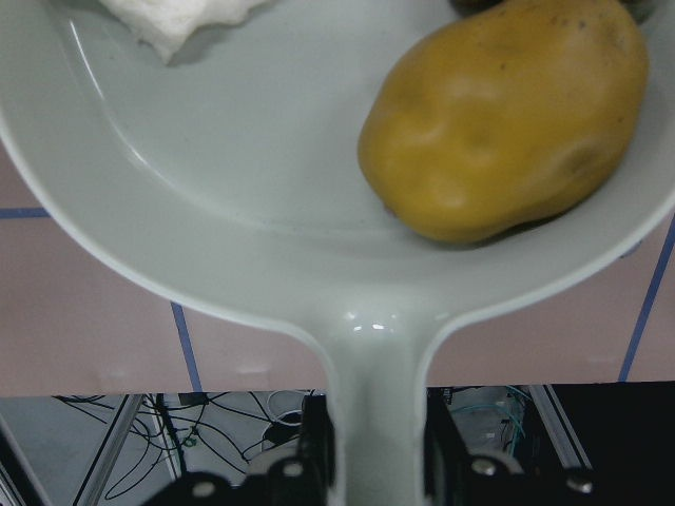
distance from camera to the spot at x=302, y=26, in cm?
17.1 cm.
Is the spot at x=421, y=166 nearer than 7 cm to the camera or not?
No.
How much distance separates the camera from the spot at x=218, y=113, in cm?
17.8 cm.
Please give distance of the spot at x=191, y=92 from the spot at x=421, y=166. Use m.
0.089 m.
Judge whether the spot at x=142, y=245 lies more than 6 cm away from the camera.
Yes.
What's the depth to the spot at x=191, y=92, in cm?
17.5 cm.
